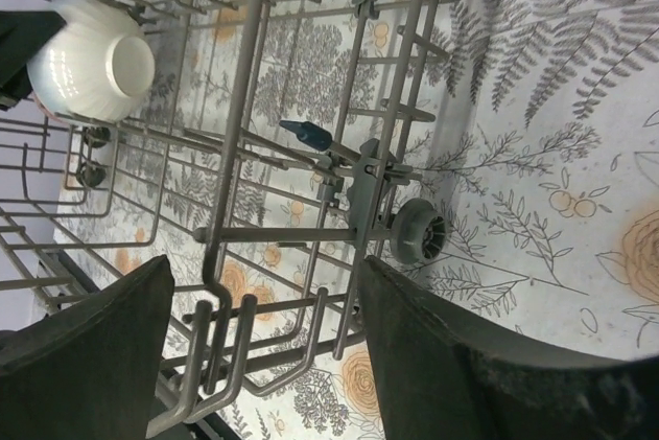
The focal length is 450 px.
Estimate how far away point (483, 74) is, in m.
0.239
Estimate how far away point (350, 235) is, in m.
0.210
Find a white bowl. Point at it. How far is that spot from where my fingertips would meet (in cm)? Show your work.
Where the fingertips would meet: at (264, 263), depth ≈ 14.9 cm
White bowl: at (91, 67), depth ≈ 37.8 cm
Ahead = object depth − fingertip depth = 37.8 − 14.9 = 22.9 cm
Right of the fingertips ≈ -14.6 cm
Down from the fingertips ≈ -13.6 cm
Distance = √(ahead² + right² + down²) = √(22.9² + (-14.6)² + (-13.6)²) = 30.4 cm
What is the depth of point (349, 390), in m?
0.291
